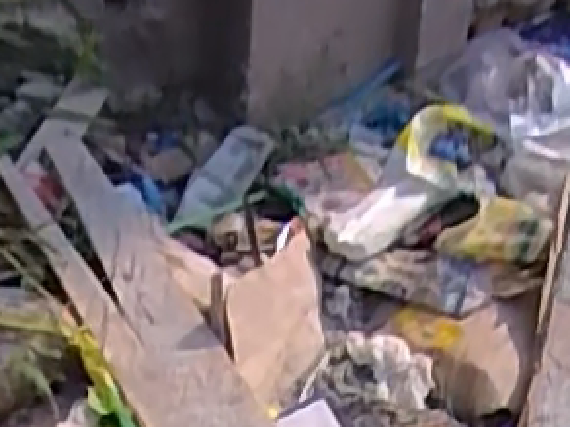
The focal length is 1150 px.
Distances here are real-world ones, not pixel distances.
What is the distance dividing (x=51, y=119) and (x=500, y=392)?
0.489 metres

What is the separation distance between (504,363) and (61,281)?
340 millimetres

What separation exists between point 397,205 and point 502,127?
114mm

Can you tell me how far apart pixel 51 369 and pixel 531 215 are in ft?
1.349

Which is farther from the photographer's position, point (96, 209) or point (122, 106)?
point (122, 106)

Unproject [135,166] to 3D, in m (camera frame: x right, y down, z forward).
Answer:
(-0.142, -0.044, 1.125)

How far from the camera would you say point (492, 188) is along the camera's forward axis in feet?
3.306

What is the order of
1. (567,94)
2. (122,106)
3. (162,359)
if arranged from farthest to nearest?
(122,106) > (567,94) > (162,359)

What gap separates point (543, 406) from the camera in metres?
0.815

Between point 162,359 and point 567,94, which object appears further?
point 567,94

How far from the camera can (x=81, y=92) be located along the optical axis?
108.8 centimetres

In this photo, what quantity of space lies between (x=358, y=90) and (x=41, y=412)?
1.530 feet

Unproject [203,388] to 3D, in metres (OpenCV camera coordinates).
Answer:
(-0.057, 0.125, 0.818)

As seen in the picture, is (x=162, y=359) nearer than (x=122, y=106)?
Yes

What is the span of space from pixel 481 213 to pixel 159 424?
34.5cm

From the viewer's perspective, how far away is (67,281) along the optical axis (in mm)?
876

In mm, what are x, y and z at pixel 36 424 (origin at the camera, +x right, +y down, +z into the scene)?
(-168, 144, 792)

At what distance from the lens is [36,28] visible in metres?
1.111

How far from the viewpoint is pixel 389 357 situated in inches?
35.09

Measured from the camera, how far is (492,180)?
1011 mm

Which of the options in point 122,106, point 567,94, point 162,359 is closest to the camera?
point 162,359

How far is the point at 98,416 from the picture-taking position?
76.6 cm

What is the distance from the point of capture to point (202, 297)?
0.878 meters
